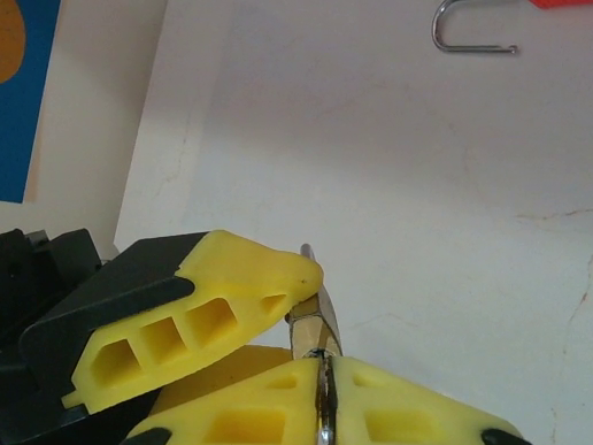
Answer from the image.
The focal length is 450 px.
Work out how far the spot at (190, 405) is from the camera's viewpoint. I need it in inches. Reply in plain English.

Along the camera's viewing axis, the spot at (190, 405) is 2.8 in out.

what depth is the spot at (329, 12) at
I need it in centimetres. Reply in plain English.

The spot at (329, 12) sits 33.8 cm from the camera.

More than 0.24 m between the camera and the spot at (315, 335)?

No.

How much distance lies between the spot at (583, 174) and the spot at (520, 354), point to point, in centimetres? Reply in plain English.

The direct distance between the spot at (583, 174) and the spot at (520, 354) works out to 8.1 cm.

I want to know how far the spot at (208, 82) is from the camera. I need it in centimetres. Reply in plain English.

From the viewpoint of this photo, the spot at (208, 82) is 50.7 cm away.

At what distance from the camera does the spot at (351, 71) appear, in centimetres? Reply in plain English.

The camera sees the spot at (351, 71) at a depth of 30.9 cm.

